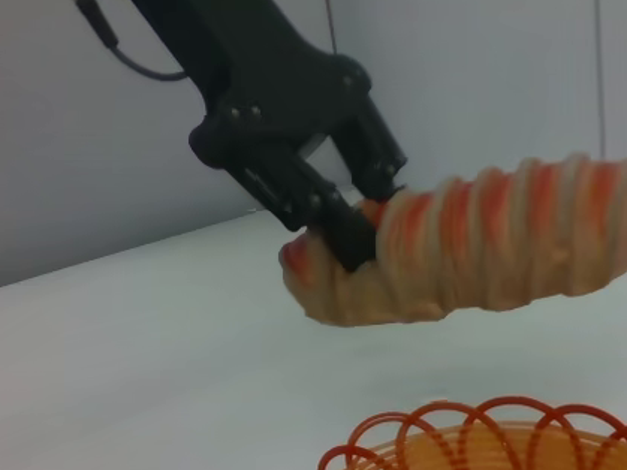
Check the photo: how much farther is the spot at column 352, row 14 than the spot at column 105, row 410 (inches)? 13.8 inches.
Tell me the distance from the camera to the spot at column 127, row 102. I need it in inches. 37.0 inches.
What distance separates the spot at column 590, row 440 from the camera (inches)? 14.7 inches.
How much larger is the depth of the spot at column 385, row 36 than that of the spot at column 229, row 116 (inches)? 21.2 inches.
